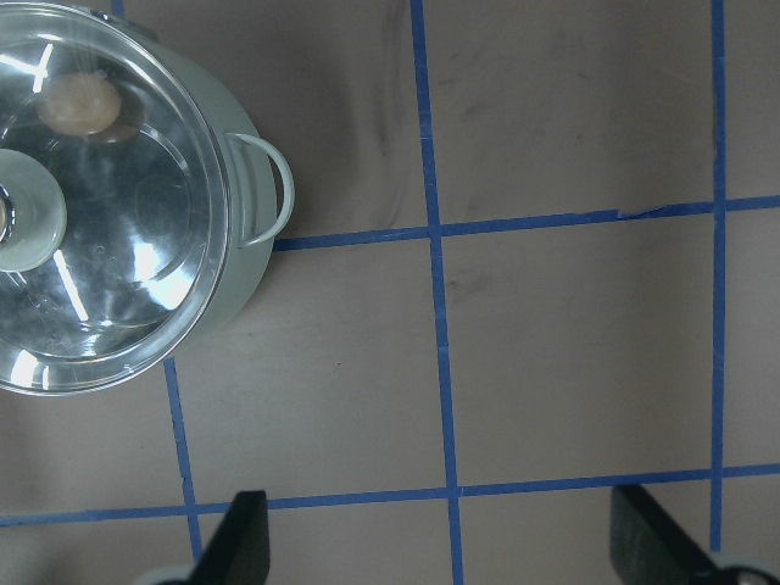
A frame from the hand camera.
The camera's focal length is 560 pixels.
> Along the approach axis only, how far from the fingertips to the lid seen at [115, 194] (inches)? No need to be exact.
11 inches
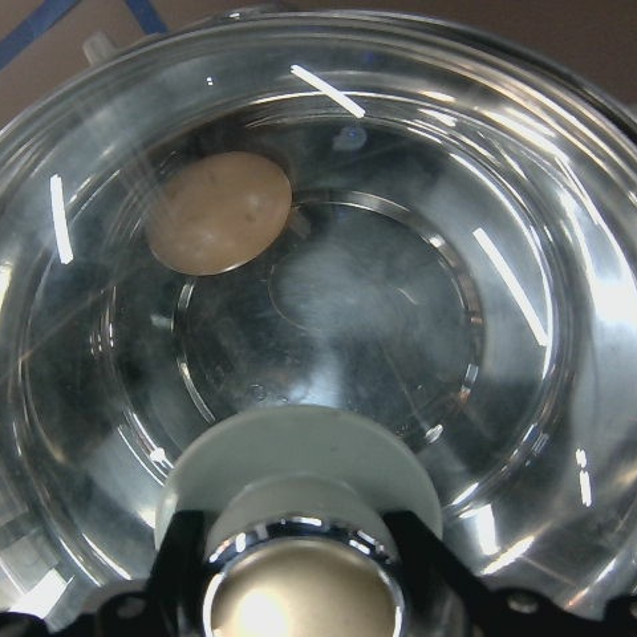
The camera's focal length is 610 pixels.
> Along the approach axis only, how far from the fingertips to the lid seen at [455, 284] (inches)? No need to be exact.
4 inches
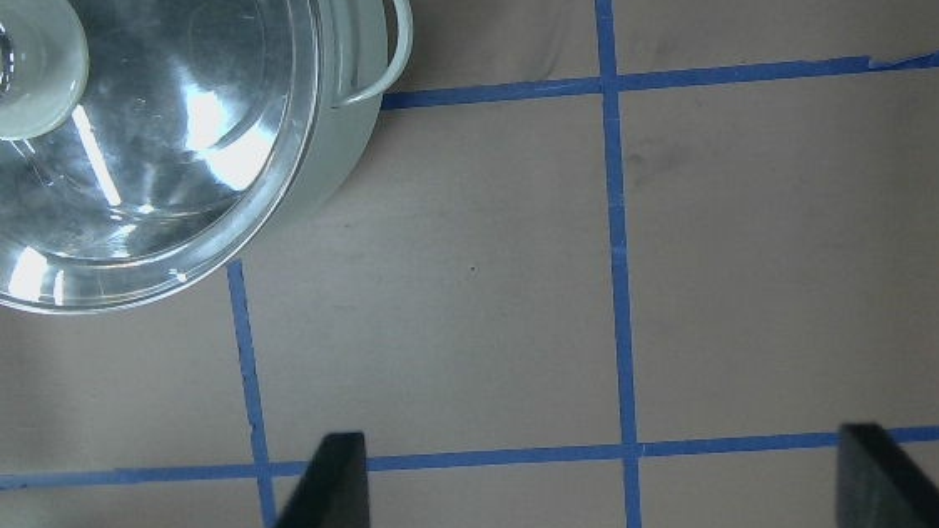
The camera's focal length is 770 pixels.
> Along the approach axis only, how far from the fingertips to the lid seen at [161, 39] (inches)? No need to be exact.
11 inches
